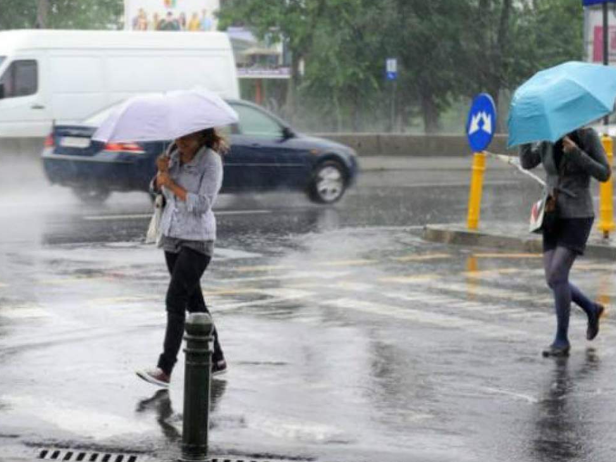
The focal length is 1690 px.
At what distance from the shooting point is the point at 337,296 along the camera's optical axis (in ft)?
42.4

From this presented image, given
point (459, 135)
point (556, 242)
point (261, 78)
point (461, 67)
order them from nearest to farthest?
1. point (556, 242)
2. point (459, 135)
3. point (461, 67)
4. point (261, 78)

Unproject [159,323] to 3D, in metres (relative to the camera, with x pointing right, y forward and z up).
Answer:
(-1.00, 11.34, -0.62)

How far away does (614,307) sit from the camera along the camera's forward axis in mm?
12539

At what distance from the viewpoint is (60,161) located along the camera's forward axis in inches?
846

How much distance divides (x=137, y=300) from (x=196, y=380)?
18.4ft

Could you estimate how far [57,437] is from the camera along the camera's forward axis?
25.3ft

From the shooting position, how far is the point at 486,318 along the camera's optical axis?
468 inches

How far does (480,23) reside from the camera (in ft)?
157

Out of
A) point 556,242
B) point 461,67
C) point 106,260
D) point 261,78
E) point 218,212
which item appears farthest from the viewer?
point 261,78

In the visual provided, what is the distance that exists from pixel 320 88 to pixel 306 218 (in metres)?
33.1

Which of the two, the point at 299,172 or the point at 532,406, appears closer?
the point at 532,406

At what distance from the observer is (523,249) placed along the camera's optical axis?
16630mm

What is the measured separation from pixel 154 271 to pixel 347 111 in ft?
131

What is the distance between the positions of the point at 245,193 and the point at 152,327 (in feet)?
35.3

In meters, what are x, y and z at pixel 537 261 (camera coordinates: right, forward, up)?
(2.14, 15.71, -0.28)

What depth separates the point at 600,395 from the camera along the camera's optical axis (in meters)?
9.00

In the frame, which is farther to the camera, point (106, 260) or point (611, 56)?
point (611, 56)

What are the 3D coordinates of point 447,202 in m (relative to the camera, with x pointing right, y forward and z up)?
(1.95, 23.58, 0.39)

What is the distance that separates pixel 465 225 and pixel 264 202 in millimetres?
4856

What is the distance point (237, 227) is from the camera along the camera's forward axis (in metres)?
18.9

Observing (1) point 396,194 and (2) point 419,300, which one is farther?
(1) point 396,194

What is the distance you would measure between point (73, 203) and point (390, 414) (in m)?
14.2
